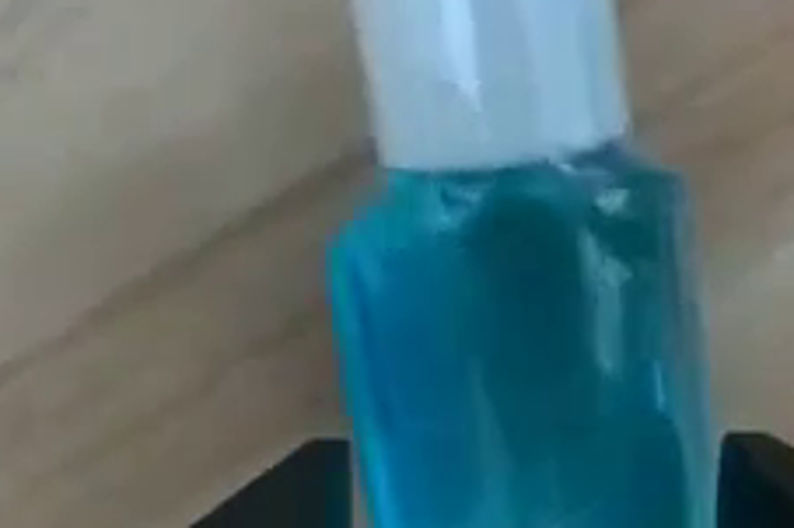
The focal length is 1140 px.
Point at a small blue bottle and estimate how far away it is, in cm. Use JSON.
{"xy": [526, 438], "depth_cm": 10.0}
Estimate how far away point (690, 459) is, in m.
0.108
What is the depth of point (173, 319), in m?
0.115
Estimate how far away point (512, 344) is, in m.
0.099
